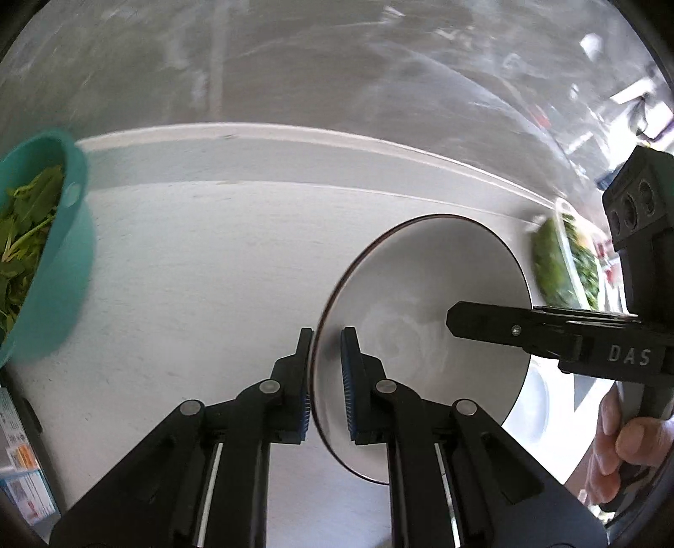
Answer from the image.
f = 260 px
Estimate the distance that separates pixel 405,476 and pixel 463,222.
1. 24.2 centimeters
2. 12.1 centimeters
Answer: 2.
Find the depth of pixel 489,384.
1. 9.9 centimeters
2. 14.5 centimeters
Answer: 2.
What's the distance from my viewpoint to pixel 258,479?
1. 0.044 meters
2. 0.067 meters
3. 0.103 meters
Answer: 1.
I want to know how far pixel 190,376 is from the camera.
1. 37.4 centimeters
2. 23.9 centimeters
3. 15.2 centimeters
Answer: 3.
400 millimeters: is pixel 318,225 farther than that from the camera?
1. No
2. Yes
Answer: 1.
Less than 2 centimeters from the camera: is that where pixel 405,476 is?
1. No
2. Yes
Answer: 1.
